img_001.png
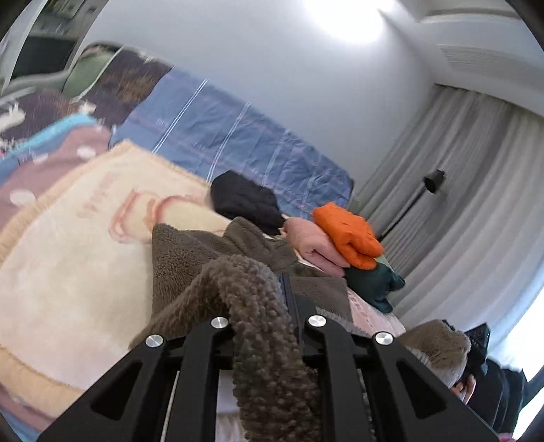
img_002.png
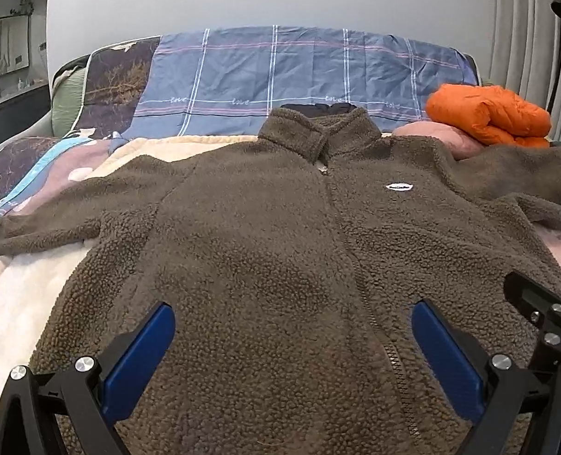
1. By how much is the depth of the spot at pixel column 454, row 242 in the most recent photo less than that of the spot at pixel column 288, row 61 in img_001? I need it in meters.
0.913
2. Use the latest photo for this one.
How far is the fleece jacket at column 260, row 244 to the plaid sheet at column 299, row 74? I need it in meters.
0.982
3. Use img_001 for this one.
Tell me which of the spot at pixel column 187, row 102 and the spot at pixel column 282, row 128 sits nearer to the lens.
spot at pixel column 187, row 102
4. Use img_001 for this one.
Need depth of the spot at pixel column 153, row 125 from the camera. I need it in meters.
0.912
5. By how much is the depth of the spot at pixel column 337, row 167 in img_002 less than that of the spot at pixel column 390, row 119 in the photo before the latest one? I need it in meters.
1.088
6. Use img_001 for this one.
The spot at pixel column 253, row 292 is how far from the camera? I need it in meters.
0.092
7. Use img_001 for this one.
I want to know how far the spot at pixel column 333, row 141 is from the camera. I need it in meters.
1.540
